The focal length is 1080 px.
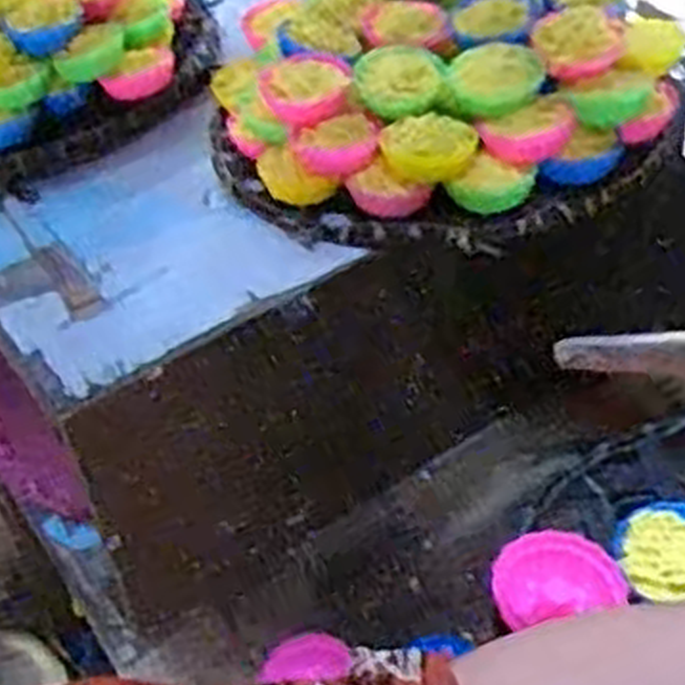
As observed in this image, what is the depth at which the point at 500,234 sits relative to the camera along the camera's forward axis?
0.720m

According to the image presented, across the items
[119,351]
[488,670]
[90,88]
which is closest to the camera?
[488,670]

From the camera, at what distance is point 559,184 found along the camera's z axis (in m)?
0.717

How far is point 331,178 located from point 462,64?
0.116 m

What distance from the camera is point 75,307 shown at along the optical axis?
0.702m

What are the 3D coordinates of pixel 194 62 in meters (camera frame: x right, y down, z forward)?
(-0.124, -0.234, 0.897)

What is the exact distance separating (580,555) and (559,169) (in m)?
0.283

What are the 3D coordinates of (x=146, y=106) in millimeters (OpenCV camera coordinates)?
(-156, -188, 854)

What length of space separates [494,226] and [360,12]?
0.671 feet

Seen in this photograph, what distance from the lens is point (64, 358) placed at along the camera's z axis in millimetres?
663

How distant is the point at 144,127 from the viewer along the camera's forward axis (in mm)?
852

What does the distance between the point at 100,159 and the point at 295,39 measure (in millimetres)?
178

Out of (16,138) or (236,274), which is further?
(16,138)

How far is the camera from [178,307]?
69.3 cm

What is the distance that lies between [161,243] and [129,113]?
15.9 centimetres

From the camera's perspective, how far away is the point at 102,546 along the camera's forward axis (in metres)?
0.864

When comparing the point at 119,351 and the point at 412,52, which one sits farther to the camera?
the point at 412,52

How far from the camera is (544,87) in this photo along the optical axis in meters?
0.717

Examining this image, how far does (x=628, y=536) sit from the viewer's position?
0.546 meters

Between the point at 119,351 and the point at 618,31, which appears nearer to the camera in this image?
the point at 119,351

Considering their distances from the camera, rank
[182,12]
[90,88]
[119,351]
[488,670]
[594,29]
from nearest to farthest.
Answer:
[488,670] → [119,351] → [594,29] → [90,88] → [182,12]

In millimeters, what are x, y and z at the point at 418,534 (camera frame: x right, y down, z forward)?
(60, 153, 868)

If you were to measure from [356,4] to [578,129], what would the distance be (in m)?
0.204
